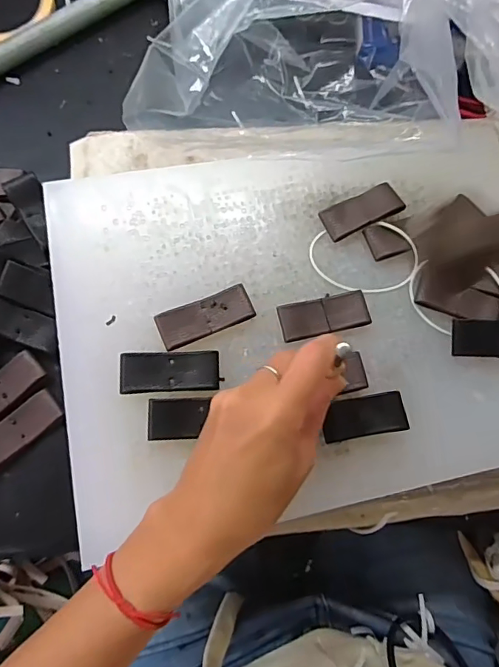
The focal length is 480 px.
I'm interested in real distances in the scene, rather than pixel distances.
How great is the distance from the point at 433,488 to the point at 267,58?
38.6 centimetres

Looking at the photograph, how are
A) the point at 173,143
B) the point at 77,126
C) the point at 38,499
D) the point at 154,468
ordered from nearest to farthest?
1. the point at 154,468
2. the point at 38,499
3. the point at 173,143
4. the point at 77,126

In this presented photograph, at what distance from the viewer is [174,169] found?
0.357 metres

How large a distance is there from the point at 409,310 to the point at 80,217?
0.245m

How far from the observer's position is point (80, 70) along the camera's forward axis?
42.9cm

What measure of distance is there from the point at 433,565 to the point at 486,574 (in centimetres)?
5.7

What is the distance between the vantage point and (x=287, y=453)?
0.246 metres

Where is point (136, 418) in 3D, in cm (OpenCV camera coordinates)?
(-7.1, 5.4, 31.3)

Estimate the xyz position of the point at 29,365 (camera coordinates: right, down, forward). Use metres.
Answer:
(-0.157, 0.022, 0.356)

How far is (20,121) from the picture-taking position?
410 millimetres

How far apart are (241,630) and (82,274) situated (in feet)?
1.054

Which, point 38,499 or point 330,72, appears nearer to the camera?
point 38,499

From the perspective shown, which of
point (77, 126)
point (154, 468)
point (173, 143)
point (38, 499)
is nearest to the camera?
point (154, 468)

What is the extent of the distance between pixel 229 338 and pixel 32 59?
31.7 cm

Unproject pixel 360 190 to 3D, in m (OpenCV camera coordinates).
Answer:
(0.086, -0.111, 0.361)

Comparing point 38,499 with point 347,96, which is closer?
point 38,499

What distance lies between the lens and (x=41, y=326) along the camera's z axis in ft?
1.193

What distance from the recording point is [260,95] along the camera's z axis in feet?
1.394

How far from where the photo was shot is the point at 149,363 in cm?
31.7

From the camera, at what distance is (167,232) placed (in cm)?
34.5

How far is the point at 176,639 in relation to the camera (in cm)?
41.1

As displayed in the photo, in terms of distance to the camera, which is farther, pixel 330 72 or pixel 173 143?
pixel 330 72

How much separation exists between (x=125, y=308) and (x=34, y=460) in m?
0.124
